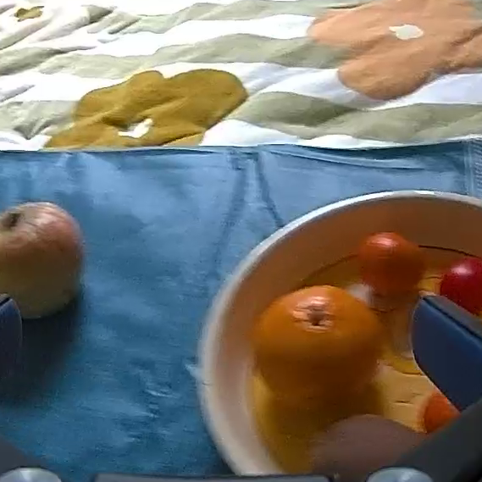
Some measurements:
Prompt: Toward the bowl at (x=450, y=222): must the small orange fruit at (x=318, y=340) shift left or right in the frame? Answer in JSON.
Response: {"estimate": "right"}

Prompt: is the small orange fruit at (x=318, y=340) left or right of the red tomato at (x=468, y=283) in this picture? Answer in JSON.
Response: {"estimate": "left"}

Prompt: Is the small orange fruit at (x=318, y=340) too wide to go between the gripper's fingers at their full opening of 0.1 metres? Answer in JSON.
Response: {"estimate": false}

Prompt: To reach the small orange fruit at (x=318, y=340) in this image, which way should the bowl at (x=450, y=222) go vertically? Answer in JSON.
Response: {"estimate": "down"}

